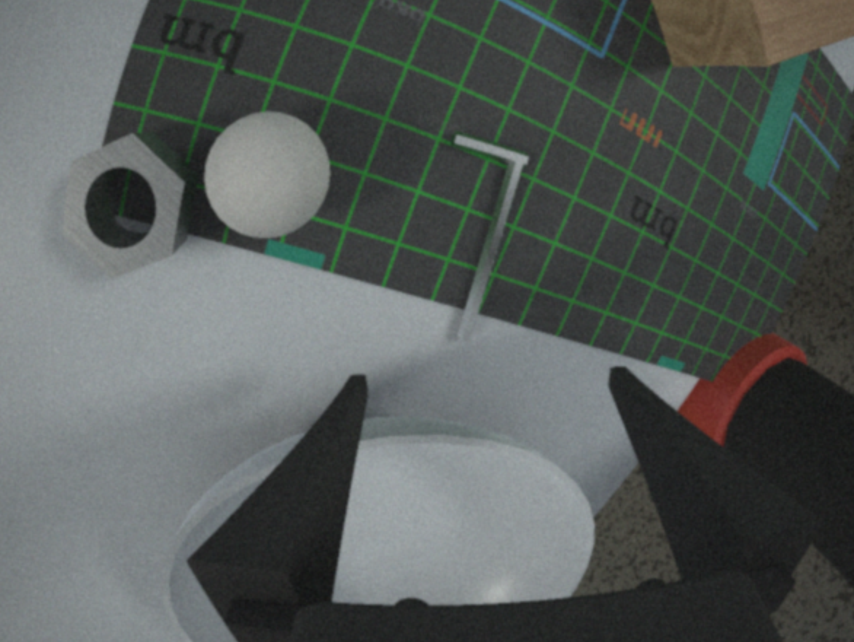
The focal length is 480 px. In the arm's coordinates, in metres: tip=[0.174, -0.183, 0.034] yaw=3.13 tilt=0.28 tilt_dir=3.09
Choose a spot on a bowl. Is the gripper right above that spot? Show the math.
Bowl: pixel (410, 528)
Going straight down, the gripper lands at: (443, 315)
Gap right in the image ≈ -0.023 m
Gap up in the image ≈ -0.108 m
Image right, in the arm's axes = (cos(yaw), sin(yaw)) = (cos(3.13), sin(3.13)) = (-1.000, 0.012)
Image up, in the arm's axes = (-sin(yaw), cos(yaw)) = (-0.012, -1.000)
Move = gap right · image right + gap up · image up = -0.023 · (-1.000, 0.012) + (-0.108) · (-0.012, -1.000) = (0.024, 0.108) m
New position = tip + move = (0.174, -0.183) + (0.024, 0.108) = (0.198, -0.075) m
Distance to move = √(0.024² + 0.108²) = 0.111 m
Lined up (within 0.02 m)? 0.111 ≥ 0.02, so no
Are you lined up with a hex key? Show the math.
Hex key: pixel (497, 221)
Going straight down, the gripper lands at: (443, 315)
Gap right in the image ≈ 0.020 m
Gap up in the image ≈ 0.036 m
Image right, in the arm's axes = (cos(yaw), sin(yaw)) = (cos(3.13), sin(3.13)) = (-1.000, 0.012)
Image up, in the arm's axes = (-sin(yaw), cos(yaw)) = (-0.012, -1.000)
Move = gap right · image right + gap up · image up = 0.020 · (-1.000, 0.012) + 0.036 · (-0.012, -1.000) = (-0.020, -0.036) m
New position = tip + move = (0.174, -0.183) + (-0.020, -0.036) = (0.154, -0.219) m
Distance to move = √((-0.020)² + (-0.036)²) = 0.041 m
Lined up (within 0.02 m)? 0.041 ≥ 0.02, so no
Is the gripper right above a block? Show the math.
Block: pixel (755, 18)
Going straight down, the gripper lands at: (443, 315)
Gap right in the image ≈ 0.094 m
Gap up in the image ≈ 0.115 m
Image right, in the arm's axes = (cos(yaw), sin(yaw)) = (cos(3.13), sin(3.13)) = (-1.000, 0.012)
Image up, in the arm's axes = (-sin(yaw), cos(yaw)) = (-0.012, -1.000)
Move = gap right · image right + gap up · image up = 0.094 · (-1.000, 0.012) + 0.115 · (-0.012, -1.000) = (-0.095, -0.114) m
New position = tip + move = (0.174, -0.183) + (-0.095, -0.114) = (0.079, -0.297) m
Distance to move = √((-0.095)² + (-0.114)²) = 0.148 m
Lined up (within 0.02 m)? 0.148 ≥ 0.02, so no
